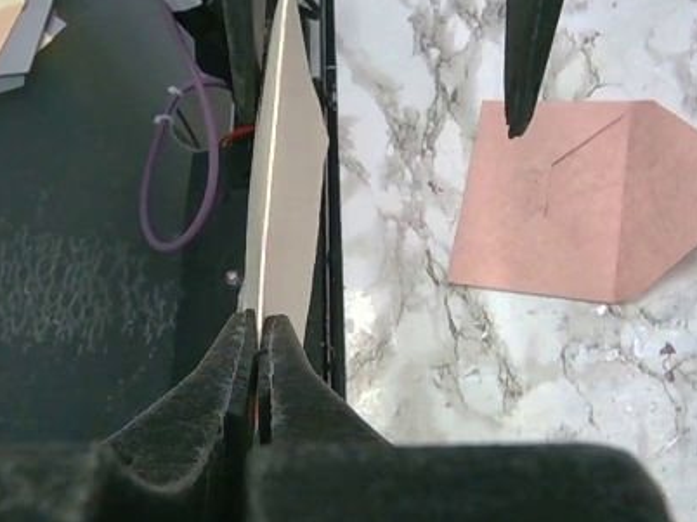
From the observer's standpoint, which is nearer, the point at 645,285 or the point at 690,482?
the point at 690,482

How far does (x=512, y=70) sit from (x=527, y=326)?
0.299 m

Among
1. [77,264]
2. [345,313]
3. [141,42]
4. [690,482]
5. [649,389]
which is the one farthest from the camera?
[141,42]

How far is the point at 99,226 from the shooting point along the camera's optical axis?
24.21 inches

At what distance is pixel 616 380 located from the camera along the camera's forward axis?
443 millimetres

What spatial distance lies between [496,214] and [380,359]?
13.9cm

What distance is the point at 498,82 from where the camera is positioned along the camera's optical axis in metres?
0.568

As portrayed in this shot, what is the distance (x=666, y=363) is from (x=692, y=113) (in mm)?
192

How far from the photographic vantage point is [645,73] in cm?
53.5

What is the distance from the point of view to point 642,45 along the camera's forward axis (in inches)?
21.50

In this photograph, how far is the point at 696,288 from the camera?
45.5cm

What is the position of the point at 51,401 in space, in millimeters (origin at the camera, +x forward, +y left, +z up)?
(545, 246, -116)

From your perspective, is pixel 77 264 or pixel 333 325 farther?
pixel 77 264

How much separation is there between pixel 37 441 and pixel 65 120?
33.9 centimetres

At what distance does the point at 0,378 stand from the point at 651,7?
0.627 m

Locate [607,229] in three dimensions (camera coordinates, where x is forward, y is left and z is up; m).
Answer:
(0.488, -0.180, 0.022)

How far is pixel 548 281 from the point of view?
0.482m

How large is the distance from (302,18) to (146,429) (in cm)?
62.6

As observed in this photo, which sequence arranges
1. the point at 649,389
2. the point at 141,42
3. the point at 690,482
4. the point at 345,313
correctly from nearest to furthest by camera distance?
the point at 690,482 → the point at 649,389 → the point at 345,313 → the point at 141,42

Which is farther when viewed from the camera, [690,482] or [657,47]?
[657,47]

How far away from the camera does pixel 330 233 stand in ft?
1.792

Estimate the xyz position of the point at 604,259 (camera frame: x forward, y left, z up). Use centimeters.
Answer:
(47.8, -17.4, 0.2)

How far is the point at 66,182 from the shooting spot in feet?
2.136
